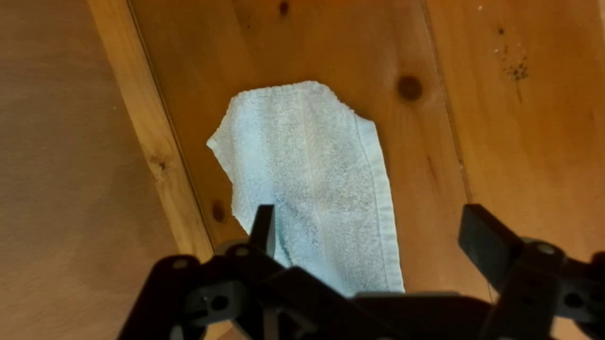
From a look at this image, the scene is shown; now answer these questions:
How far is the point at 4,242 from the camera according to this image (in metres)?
0.29

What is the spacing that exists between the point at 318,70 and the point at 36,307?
31.3 cm

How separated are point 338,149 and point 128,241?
0.24 m

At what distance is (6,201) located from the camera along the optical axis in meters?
0.29

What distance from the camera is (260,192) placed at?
33.3 centimetres

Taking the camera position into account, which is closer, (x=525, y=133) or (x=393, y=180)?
(x=525, y=133)

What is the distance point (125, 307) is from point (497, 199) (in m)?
0.35

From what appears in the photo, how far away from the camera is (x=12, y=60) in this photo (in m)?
0.31

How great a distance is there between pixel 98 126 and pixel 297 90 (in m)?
0.21

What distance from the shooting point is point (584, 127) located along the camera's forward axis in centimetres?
18.7

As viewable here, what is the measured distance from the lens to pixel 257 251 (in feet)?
0.38

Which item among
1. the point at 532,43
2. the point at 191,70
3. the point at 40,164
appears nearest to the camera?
the point at 532,43

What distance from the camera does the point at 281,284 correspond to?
92 mm

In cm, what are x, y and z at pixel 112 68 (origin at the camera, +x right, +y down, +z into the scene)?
(-20.6, -11.2, 37.0)

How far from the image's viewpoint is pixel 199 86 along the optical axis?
0.36 metres

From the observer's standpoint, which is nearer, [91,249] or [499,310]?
[499,310]

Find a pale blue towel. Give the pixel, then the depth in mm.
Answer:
(312,179), 302 mm

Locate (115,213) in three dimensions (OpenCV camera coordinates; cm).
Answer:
(-19.3, 4.1, 35.3)
